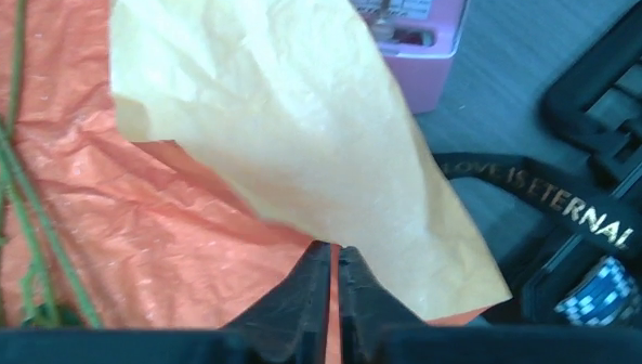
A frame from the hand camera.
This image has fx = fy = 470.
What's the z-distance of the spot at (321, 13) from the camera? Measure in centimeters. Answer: 17.5 centimeters
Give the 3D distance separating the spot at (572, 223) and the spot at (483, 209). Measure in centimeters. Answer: 6.1 centimeters
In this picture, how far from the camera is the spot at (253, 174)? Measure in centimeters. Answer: 17.1 centimeters
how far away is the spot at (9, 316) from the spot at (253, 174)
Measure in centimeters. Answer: 19.6 centimeters
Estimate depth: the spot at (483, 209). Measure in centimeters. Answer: 28.6 centimeters
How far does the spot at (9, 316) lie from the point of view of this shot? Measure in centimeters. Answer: 26.7 centimeters
